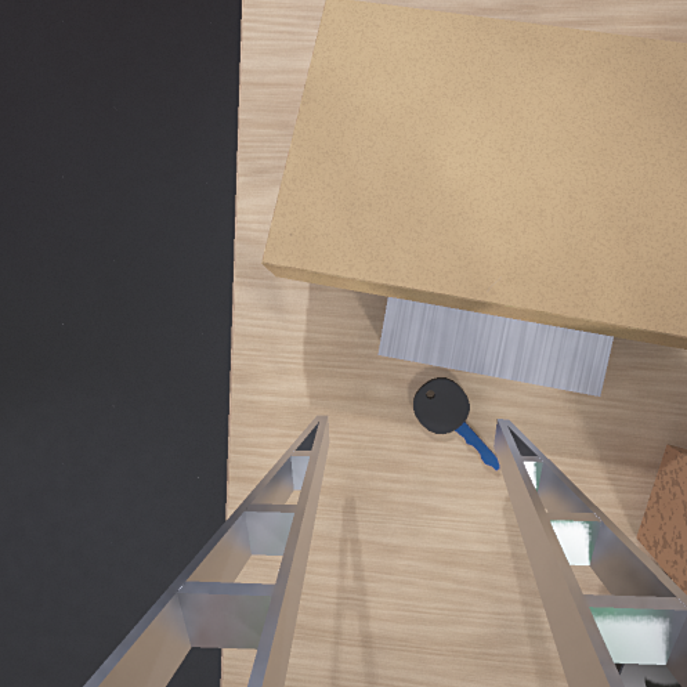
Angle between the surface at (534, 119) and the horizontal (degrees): 15 degrees
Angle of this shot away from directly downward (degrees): 13 degrees
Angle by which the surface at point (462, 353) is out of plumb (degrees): 90 degrees
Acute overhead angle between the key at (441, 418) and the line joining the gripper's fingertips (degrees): 47 degrees
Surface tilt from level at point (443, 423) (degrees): 0 degrees
